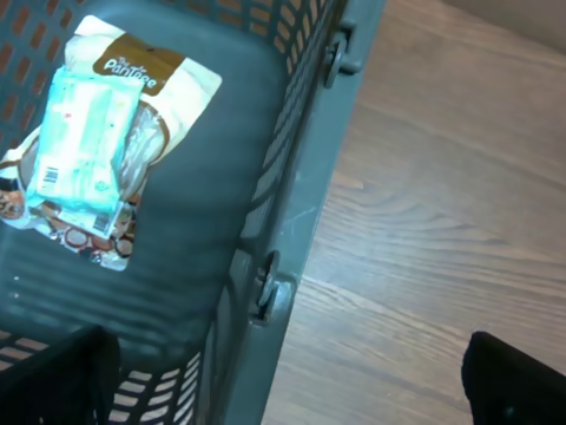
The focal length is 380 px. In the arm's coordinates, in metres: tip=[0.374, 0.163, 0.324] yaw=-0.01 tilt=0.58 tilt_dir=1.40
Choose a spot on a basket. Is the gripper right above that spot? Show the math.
Basket: pixel (297, 177)
Going straight down, the gripper lands at: (268, 314)
Gap right in the image ≈ 0.011 m
Gap up in the image ≈ 0.057 m
Image right, in the arm's axes = (cos(yaw), sin(yaw)) = (cos(-0.01), sin(-0.01)) = (1.000, -0.010)
Image up, in the arm's axes = (-sin(yaw), cos(yaw)) = (0.010, 1.000)
Move = gap right × image right + gap up × image up = 0.011 × (1.000, -0.010) + 0.057 × (0.010, 1.000) = (0.012, 0.057) m
Target = tip + move = (0.374, 0.163) + (0.012, 0.057) = (0.386, 0.220) m
Distance to move = √(0.012² + 0.057²) = 0.058 m
Lined up (within 0.02 m)? 0.058 ≥ 0.02, so no
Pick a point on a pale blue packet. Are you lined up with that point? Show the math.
Pale blue packet: pixel (85, 141)
Going straight down, the gripper lands at: (268, 314)
Gap right in the image ≈ -0.156 m
Gap up in the image ≈ 0.125 m
Image right, in the arm's axes = (cos(yaw), sin(yaw)) = (cos(-0.01), sin(-0.01)) = (1.000, -0.010)
Image up, in the arm's axes = (-sin(yaw), cos(yaw)) = (0.010, 1.000)
Move = gap right × image right + gap up × image up = -0.156 × (1.000, -0.010) + 0.125 × (0.010, 1.000) = (-0.155, 0.127) m
Target = tip + move = (0.374, 0.163) + (-0.155, 0.127) = (0.219, 0.290) m
Distance to move = √((-0.155)² + 0.127²) = 0.200 m
Lined up (within 0.02 m)? 0.200 ≥ 0.02, so no
